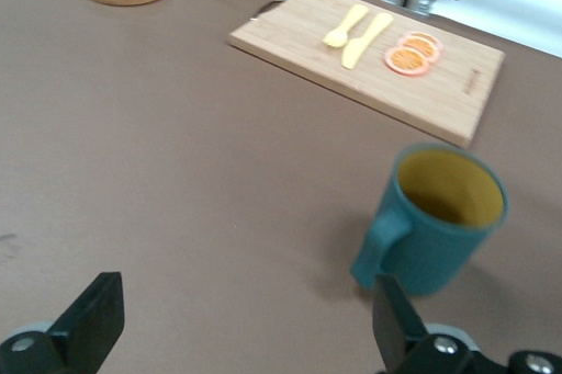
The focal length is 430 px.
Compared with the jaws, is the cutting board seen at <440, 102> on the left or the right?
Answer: right
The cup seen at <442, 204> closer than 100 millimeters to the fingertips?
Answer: no
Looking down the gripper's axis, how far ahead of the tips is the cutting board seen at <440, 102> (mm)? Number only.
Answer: 360
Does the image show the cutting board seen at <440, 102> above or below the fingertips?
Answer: above
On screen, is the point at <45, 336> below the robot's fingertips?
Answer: yes
